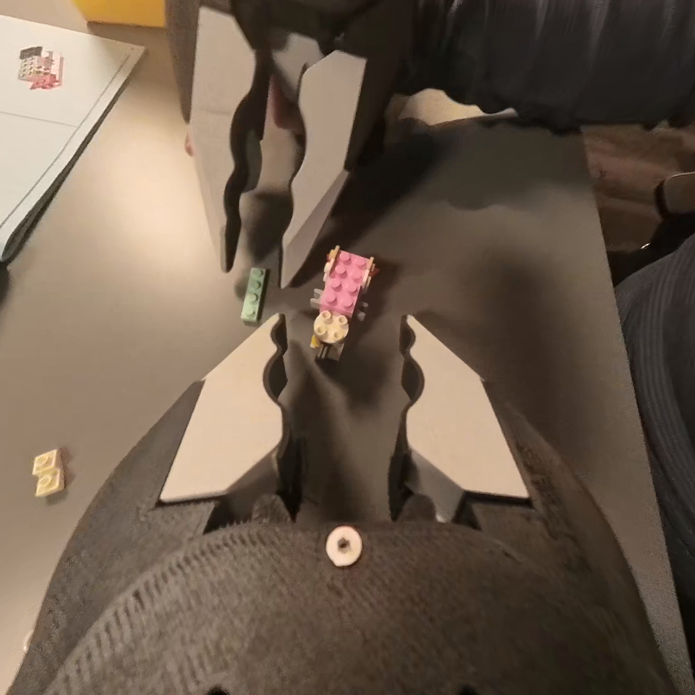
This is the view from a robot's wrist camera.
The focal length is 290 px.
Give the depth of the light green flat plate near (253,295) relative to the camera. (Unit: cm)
16.1 centimeters
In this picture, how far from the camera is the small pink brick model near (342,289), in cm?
13.9 centimeters
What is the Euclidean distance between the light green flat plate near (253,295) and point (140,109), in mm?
170 millimeters
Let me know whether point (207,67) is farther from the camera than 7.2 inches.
no
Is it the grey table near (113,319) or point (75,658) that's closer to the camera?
point (75,658)
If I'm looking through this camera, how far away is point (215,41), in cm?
11.9 centimeters
